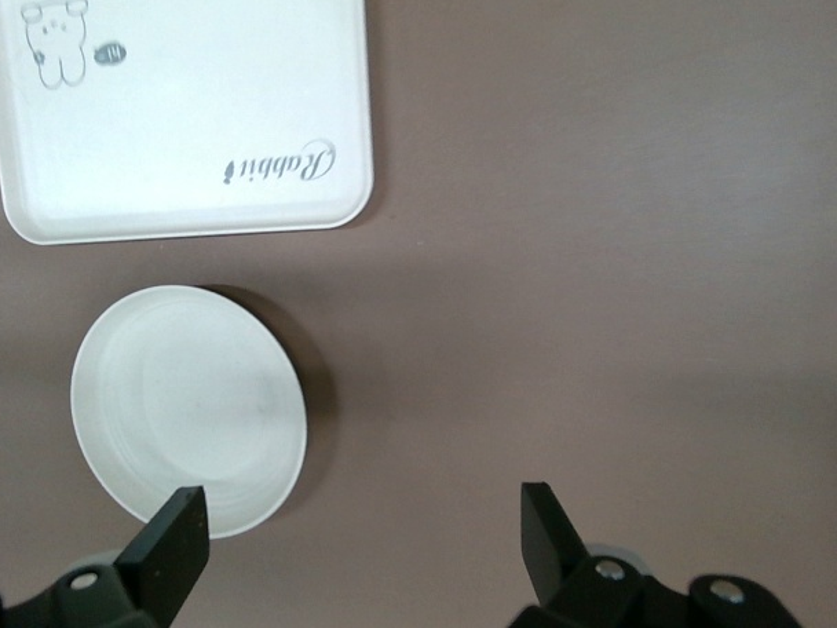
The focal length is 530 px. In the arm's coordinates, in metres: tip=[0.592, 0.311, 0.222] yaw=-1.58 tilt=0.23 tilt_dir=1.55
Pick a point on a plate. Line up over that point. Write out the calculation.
Plate: at (171, 101)
Where the gripper would land: (451, 349)
Error right in the picture: about -0.208 m
Error up in the picture: about 0.183 m
Picture right, in the arm's axes = (cos(yaw), sin(yaw)) = (cos(-1.58), sin(-1.58)) = (-0.009, -1.000)
Picture up, in the arm's axes = (-sin(yaw), cos(yaw)) = (1.000, -0.009)
Move = error right * picture right + error up * picture up = -0.208 * (-0.009, -1.000) + 0.183 * (1.000, -0.009) = (0.185, 0.206) m
Goal = tip + move = (0.592, 0.311) + (0.185, 0.206) = (0.777, 0.517) m
Distance to move = sqrt(0.185^2 + 0.206^2) = 0.277 m
Lined up before the move (within 0.02 m)? 0.277 >= 0.02, so no
